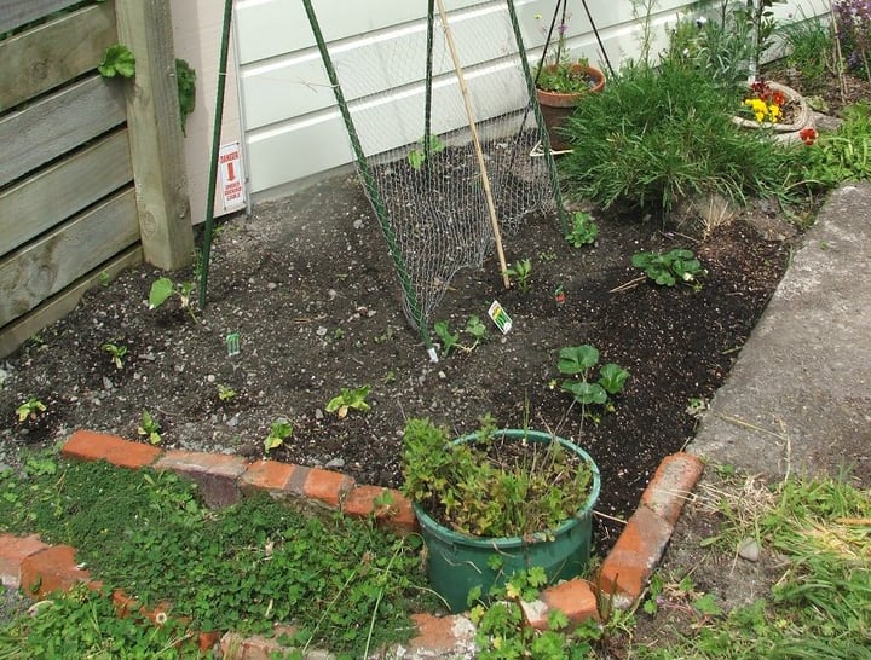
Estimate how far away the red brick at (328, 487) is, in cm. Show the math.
Opposite edges: (306, 475), (348, 491)
Real size: about 13.3 cm
Apparent size = sqrt((348 - 306)^2 + (491 - 475)^2) = 45 px
Focal length: about 1090 px
Distance = focal length * real size / apparent size = 1090 * 13.3 / 45 = 322.2 cm
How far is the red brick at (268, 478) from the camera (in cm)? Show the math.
Opposite edges: (239, 484), (297, 467)
Real size: about 18.1 cm
Apparent size = sqrt((297 - 239)^2 + (484 - 467)^2) = 60 px
Distance = focal length * real size / apparent size = 1090 * 18.1 / 60 = 328.8 cm
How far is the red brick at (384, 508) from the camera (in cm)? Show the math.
Opposite edges: (343, 500), (417, 523)
Real size: about 22.6 cm
Apparent size = sqrt((417 - 343)^2 + (523 - 500)^2) = 77 px
Distance = focal length * real size / apparent size = 1090 * 22.6 / 77 = 319.9 cm
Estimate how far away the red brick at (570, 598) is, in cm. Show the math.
Opposite edges: (543, 599), (597, 599)
Real size: about 14.0 cm
Apparent size = 597 - 543 = 54 px
Distance = focal length * real size / apparent size = 1090 * 14.0 / 54 = 282.6 cm
